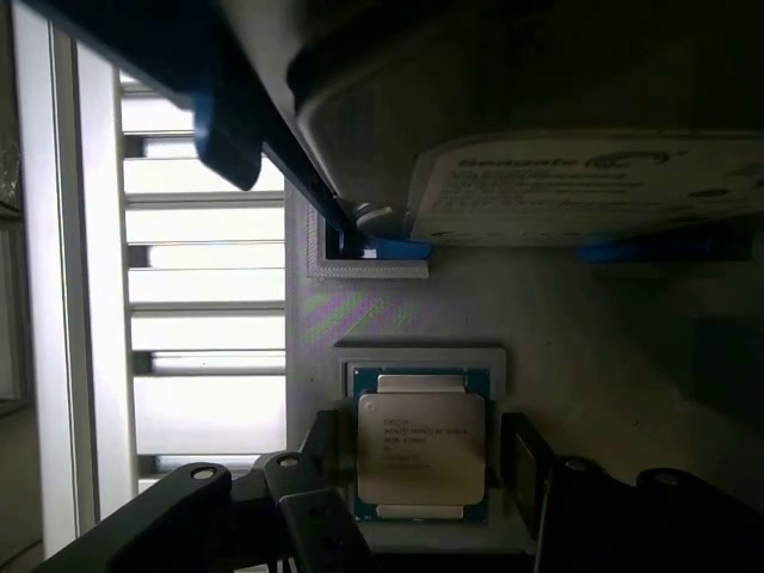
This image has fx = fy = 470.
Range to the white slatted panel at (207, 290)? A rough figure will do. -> ~17cm.
